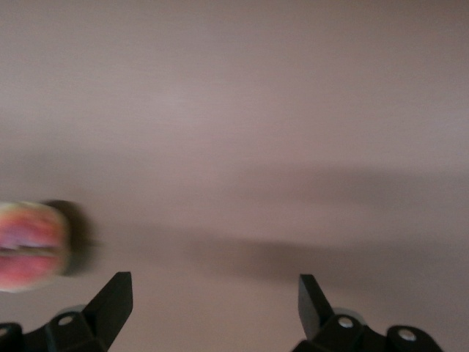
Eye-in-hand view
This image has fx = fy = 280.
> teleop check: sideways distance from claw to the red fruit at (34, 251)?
16.3cm to the left
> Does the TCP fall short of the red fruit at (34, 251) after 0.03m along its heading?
yes
